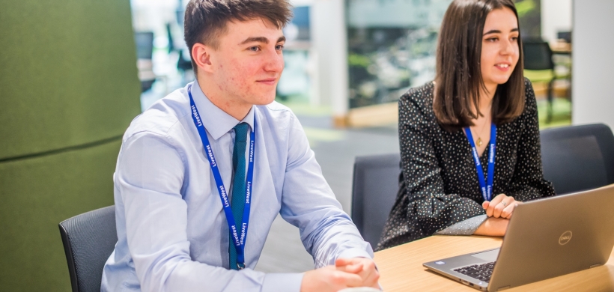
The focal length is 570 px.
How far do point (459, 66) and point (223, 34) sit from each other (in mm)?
996

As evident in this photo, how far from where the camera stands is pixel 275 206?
5.05 ft

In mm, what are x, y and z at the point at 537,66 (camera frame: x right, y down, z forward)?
(2196, -761, 5395)

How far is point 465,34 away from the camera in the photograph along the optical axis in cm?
202

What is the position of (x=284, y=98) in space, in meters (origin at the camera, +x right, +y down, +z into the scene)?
(-0.46, -0.95, 11.32)

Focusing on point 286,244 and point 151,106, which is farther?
point 286,244

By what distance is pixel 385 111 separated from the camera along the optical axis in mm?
8547

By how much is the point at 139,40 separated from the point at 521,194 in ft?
23.6

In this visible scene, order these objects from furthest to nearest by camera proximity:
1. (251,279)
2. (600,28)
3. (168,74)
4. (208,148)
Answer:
(168,74) > (600,28) > (208,148) > (251,279)

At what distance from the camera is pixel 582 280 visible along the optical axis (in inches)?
51.7

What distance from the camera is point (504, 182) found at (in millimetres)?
2102

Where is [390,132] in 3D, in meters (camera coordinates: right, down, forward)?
(1.18, -0.19, 8.00)

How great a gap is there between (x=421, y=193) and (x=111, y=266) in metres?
1.02

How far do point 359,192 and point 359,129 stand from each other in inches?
250

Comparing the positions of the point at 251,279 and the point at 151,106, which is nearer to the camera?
the point at 251,279

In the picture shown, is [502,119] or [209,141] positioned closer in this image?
[209,141]

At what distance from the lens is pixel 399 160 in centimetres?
216

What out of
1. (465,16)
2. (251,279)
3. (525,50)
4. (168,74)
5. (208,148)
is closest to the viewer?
(251,279)

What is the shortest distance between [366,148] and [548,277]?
563cm

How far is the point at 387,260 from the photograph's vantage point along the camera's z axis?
1.48 meters

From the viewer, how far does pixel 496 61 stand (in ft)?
6.58

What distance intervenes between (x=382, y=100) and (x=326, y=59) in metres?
2.36

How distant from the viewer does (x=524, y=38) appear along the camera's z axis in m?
5.45
